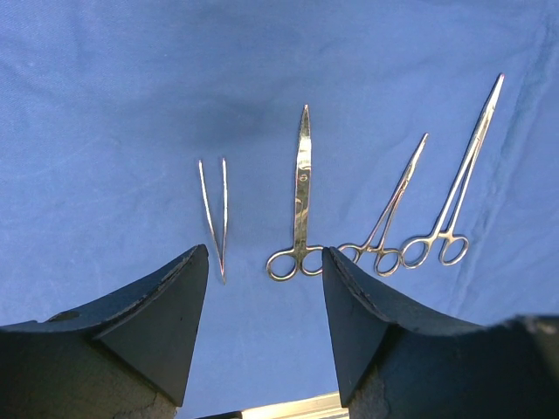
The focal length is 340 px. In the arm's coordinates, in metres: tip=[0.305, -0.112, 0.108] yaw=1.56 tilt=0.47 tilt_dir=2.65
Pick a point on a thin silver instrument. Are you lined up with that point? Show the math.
Thin silver instrument: at (224, 165)
Going straight down, the gripper lands at: (241, 178)
Offset right in the picture: about -0.011 m
Offset up in the picture: about 0.010 m
Picture right, in the arm's axes = (cos(yaw), sin(yaw)) = (cos(1.56), sin(1.56)) = (0.011, 1.000)
Picture up, in the arm's axes = (-sin(yaw), cos(yaw)) = (-1.000, 0.011)
Move = offset right * picture right + offset up * picture up = -0.011 * (0.011, 1.000) + 0.010 * (-1.000, 0.011) = (-0.010, -0.011) m
Goal = tip + move = (0.305, -0.112) + (-0.010, -0.011) = (0.295, -0.123) m
Distance to move = sqrt((-0.010)^2 + (-0.011)^2) = 0.015 m
Lined up (within 0.02 m)? 0.015 < 0.02, so yes
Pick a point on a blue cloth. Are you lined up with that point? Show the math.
Blue cloth: at (120, 92)
Going straight down, the gripper lands at: (241, 178)
Offset right in the picture: about -0.065 m
Offset up in the picture: about 0.057 m
Picture right, in the arm's axes = (cos(yaw), sin(yaw)) = (cos(1.56), sin(1.56)) = (0.011, 1.000)
Picture up, in the arm's axes = (-sin(yaw), cos(yaw)) = (-1.000, 0.011)
Move = offset right * picture right + offset up * picture up = -0.065 * (0.011, 1.000) + 0.057 * (-1.000, 0.011) = (-0.058, -0.064) m
Goal = tip + move = (0.305, -0.112) + (-0.058, -0.064) = (0.247, -0.176) m
Distance to move = sqrt((-0.058)^2 + (-0.064)^2) = 0.086 m
Lined up (within 0.02 m)? 0.086 >= 0.02, so no
